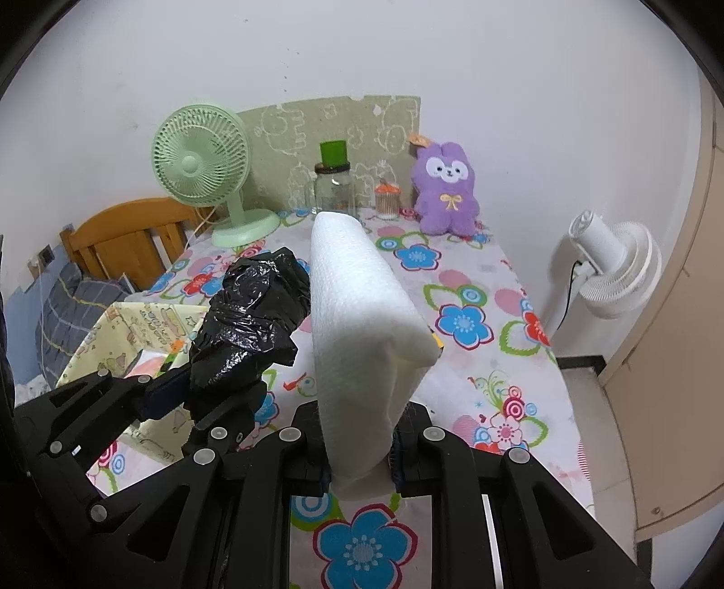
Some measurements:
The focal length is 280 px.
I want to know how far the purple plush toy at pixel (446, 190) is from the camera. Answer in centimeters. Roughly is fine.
50 centimeters.
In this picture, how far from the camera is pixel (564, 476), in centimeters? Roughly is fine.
19 centimeters.
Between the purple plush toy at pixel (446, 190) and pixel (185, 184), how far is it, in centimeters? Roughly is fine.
51 centimeters.
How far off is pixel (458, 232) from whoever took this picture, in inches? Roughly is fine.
21 inches.
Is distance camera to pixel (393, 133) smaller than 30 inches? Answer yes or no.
Yes.
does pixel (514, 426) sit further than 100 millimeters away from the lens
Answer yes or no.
Yes.
